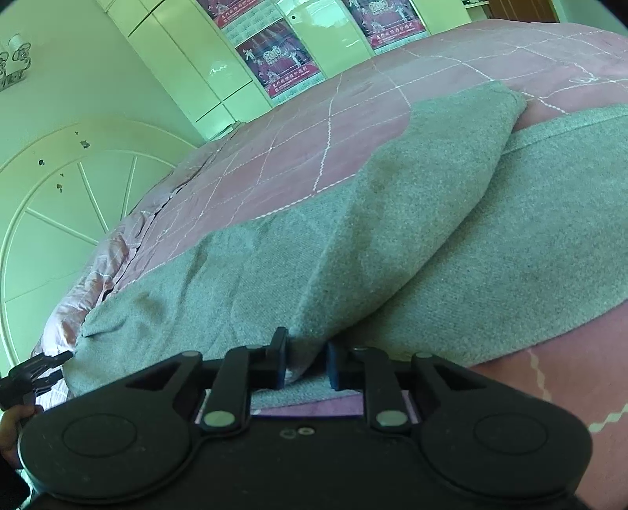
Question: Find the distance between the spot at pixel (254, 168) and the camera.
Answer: It's about 59 centimetres away.

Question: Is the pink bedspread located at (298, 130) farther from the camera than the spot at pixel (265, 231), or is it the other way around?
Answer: I'd go with the pink bedspread located at (298, 130).

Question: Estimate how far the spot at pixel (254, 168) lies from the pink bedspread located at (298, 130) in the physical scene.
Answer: Somewhere around 14 centimetres.

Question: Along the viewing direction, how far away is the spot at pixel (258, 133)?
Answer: It's 98 centimetres away.

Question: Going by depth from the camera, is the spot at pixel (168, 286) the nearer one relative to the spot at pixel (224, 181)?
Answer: yes

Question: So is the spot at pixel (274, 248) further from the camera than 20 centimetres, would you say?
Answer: yes

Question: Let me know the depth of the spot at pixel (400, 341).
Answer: The depth is 14 centimetres.

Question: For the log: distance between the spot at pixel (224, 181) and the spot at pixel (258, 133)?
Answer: 44 centimetres or so.

